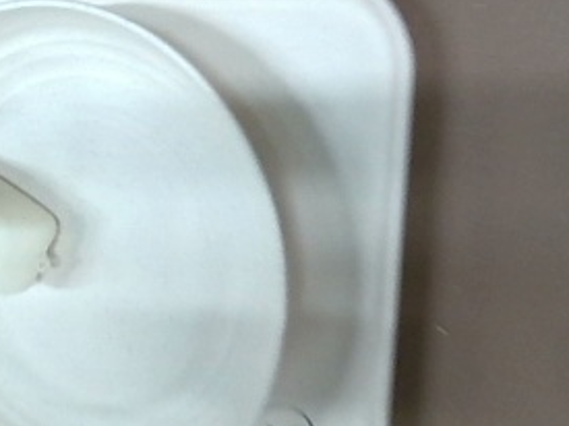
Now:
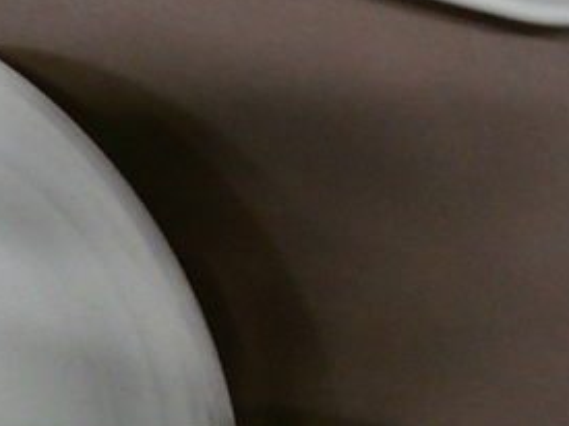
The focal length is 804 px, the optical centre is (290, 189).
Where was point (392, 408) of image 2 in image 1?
out of view
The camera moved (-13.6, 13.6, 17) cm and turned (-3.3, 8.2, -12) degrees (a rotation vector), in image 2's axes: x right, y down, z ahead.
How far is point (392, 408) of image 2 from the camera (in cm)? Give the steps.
Match in image 1: out of view, so can't triangulate
Depth ≈ 15.7 cm
